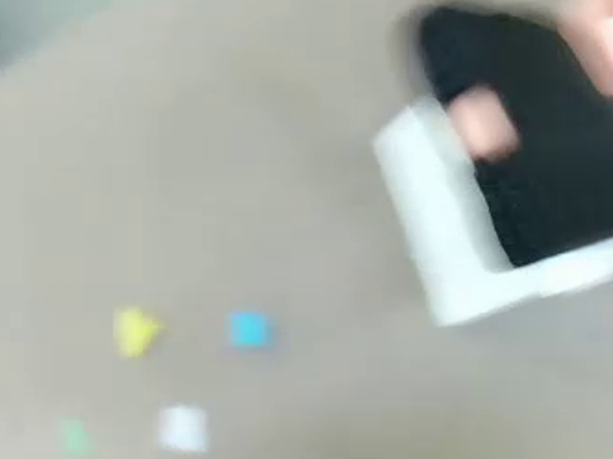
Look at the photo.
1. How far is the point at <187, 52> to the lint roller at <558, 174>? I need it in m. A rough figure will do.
0.27 metres.
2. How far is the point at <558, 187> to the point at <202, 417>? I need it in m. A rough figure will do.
0.24 metres.
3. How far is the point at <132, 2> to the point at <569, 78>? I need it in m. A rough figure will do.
0.30 metres.
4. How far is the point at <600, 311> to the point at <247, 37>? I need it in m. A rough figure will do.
0.24 metres.
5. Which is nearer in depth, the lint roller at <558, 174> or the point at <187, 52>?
The lint roller at <558, 174>.
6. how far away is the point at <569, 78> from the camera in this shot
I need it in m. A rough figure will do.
0.19 metres.
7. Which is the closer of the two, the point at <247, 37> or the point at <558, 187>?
The point at <558, 187>.
